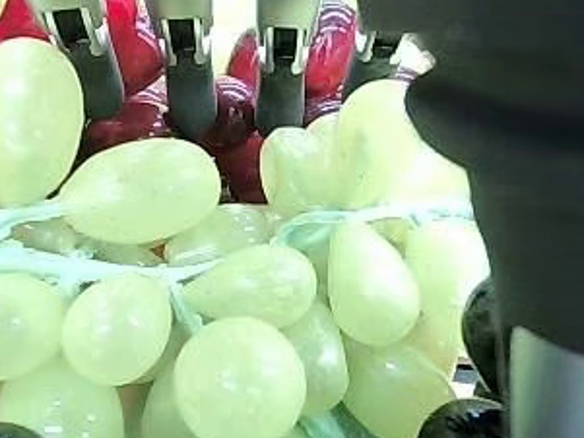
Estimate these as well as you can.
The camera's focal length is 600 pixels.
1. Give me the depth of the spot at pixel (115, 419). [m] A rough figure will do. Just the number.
0.10
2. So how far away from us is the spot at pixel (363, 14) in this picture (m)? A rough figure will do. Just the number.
0.07
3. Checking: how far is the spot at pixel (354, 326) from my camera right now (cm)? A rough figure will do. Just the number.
13
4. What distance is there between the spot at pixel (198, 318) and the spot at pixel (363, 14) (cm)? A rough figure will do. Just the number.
7
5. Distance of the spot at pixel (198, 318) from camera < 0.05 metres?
no
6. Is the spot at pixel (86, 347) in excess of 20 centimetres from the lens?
no
